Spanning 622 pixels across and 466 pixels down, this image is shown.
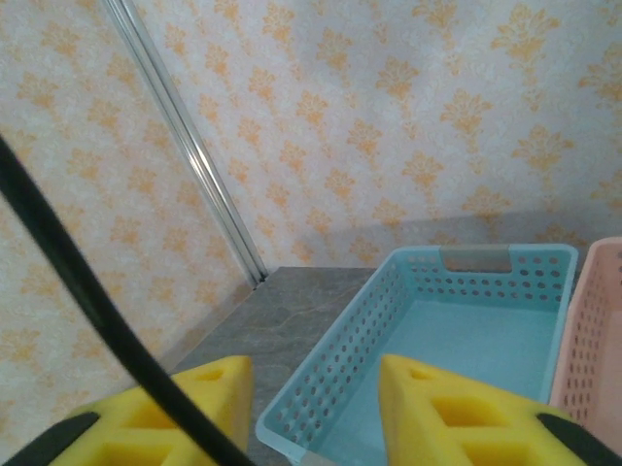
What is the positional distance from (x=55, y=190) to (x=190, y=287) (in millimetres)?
284

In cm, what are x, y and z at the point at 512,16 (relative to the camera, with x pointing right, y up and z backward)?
(19.8, 21.4, -37.7)

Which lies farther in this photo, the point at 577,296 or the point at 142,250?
the point at 142,250

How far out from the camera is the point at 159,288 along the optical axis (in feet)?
2.270

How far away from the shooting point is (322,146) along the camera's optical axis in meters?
0.592

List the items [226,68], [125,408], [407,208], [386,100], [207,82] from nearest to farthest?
[125,408] → [386,100] → [407,208] → [226,68] → [207,82]

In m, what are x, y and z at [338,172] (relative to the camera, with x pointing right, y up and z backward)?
(0.037, 0.091, -0.600)

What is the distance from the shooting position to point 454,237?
0.541 meters

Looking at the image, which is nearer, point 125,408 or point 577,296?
point 125,408

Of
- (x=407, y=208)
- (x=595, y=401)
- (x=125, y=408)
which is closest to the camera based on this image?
(x=125, y=408)

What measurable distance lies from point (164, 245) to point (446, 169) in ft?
1.668

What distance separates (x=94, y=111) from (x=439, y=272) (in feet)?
1.956

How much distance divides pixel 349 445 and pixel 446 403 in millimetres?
346

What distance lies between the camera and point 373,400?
0.403m

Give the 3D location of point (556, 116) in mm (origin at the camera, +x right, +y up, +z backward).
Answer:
(257, 121, -400)

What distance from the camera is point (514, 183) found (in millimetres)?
458

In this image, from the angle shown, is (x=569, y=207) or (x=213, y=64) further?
(x=213, y=64)

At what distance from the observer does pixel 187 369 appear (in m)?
0.600

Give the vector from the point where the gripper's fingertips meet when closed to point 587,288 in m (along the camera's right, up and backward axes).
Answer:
(0.239, -0.017, -0.237)

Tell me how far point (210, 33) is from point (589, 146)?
1.793 feet

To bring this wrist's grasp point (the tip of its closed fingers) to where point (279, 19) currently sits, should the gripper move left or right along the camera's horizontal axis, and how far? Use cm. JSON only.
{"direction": "left", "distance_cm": 4.9}

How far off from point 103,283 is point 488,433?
67.9 centimetres

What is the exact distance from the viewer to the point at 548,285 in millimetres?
401

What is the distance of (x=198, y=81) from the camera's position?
2.192ft

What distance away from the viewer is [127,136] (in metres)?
0.660

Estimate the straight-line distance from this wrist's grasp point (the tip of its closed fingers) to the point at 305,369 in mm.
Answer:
296

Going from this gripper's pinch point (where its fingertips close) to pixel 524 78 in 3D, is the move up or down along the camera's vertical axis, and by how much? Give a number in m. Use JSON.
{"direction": "up", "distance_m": 0.196}
